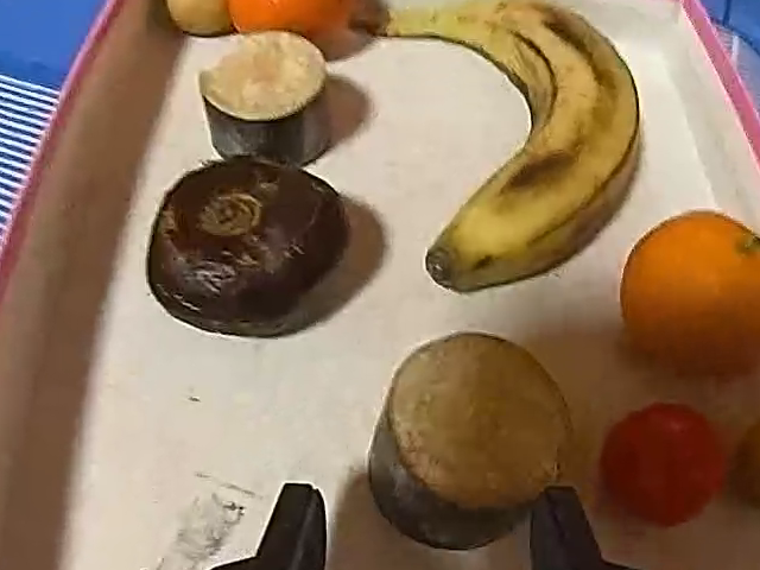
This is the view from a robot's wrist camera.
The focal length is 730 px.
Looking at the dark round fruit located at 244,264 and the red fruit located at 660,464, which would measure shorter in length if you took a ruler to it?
The red fruit.
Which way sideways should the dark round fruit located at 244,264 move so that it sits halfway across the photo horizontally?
Right.
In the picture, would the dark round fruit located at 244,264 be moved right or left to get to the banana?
Right.
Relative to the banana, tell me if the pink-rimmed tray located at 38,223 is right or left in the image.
Left.
